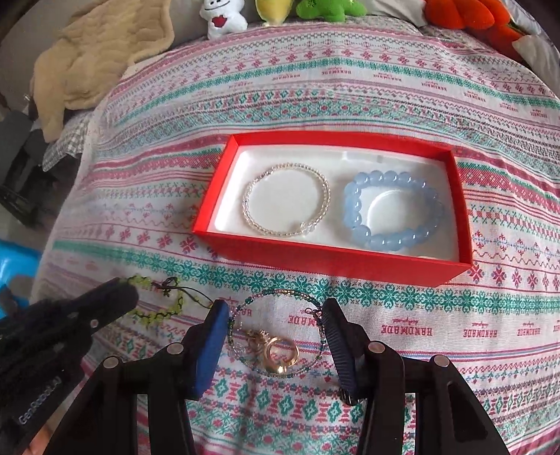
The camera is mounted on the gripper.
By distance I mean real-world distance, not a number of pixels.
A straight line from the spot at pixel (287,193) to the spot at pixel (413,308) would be 13 cm long.
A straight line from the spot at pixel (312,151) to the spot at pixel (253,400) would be 21 cm long.
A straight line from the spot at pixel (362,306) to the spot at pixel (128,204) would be 29 cm long.
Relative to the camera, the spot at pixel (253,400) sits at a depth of 14 cm.
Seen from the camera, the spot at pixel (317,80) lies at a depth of 27 cm.
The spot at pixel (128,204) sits 25 cm from the camera.
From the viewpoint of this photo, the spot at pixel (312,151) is 18 cm away.
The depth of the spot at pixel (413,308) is 15 cm.
